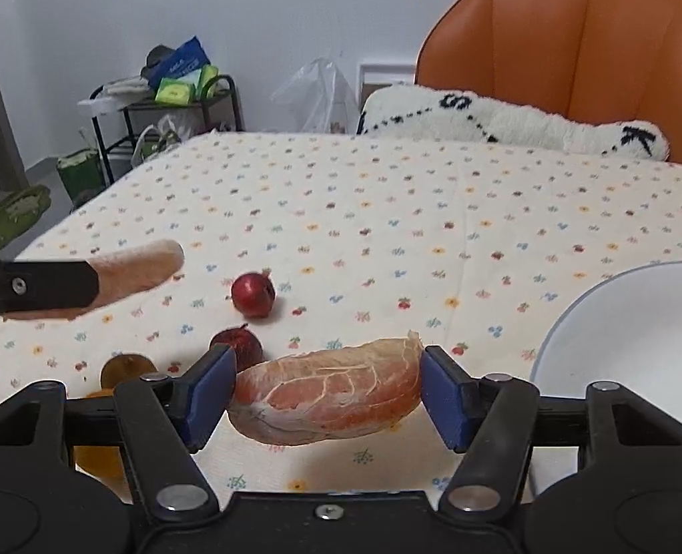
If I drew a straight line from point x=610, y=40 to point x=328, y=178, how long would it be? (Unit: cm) 51.2 cm
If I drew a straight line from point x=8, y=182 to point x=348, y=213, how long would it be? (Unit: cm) 271.5 cm
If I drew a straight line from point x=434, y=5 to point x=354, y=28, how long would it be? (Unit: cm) 29.2 cm
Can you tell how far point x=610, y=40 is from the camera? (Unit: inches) 23.0 in
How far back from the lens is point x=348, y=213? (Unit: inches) 13.9 in
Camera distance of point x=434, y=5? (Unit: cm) 141.5 cm
